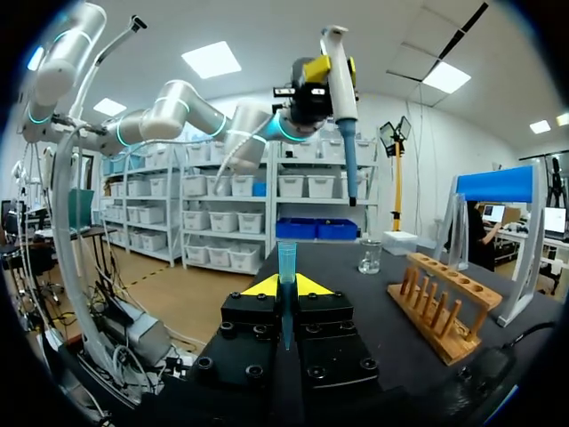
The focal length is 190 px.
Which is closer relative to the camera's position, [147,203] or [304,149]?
[304,149]

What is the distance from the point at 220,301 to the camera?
4.942ft

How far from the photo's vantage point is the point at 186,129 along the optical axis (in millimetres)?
2597

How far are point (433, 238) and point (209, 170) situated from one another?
11.665ft

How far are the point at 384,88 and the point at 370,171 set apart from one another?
136.0 cm

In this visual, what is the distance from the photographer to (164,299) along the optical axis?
1.324 meters

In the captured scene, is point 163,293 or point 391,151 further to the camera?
point 391,151

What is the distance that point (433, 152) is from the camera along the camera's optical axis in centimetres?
221.1

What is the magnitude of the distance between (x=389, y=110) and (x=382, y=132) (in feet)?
2.483

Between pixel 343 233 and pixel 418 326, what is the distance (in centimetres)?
169.8

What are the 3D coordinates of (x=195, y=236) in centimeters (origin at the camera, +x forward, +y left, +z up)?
(238.0, 130.2, -39.7)

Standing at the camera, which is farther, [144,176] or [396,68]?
[144,176]

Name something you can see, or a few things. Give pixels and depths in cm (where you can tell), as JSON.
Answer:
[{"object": "pipette", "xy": [341, 79], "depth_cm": 15.4}, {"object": "glass beaker", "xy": [370, 257]}]

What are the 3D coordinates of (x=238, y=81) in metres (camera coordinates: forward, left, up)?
(2.233, 0.726, 1.851)

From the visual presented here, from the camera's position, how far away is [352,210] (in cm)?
241.5

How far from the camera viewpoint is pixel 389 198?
2.318m

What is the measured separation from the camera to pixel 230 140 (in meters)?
0.406

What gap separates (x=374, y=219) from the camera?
2296 mm
